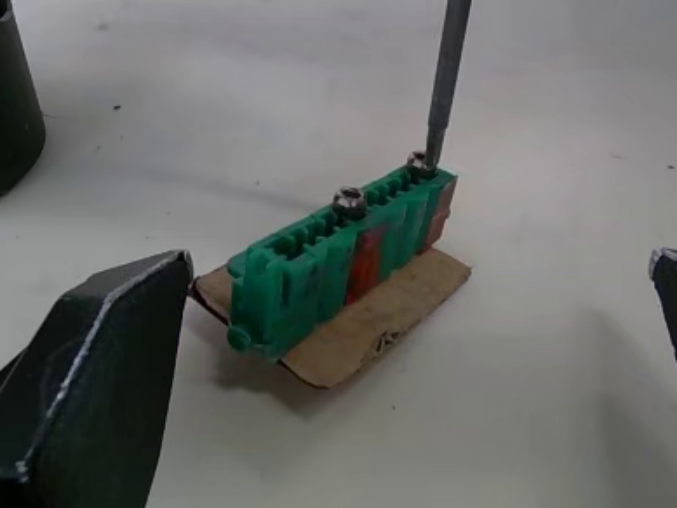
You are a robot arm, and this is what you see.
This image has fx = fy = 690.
Prompt: Depth of the small green terminal block at (338, 256) from the viewer?
Response: approximately 100 millimetres

Prompt: distance from camera to pixel (378, 374)?
Response: approximately 106 millimetres

Prompt: Is pixel (663, 180) in front of pixel (37, 274), as seen from the camera?
Response: no

Prompt: Could you check which is nearer to the camera, pixel (489, 232) or pixel (613, 463)?
Response: pixel (613, 463)

Prompt: Could you check which is nearer to the camera, the screw at (422, 164) or pixel (277, 181)?
Response: the screw at (422, 164)

Prompt: depth from camera for pixel (100, 187)
Response: approximately 134 millimetres

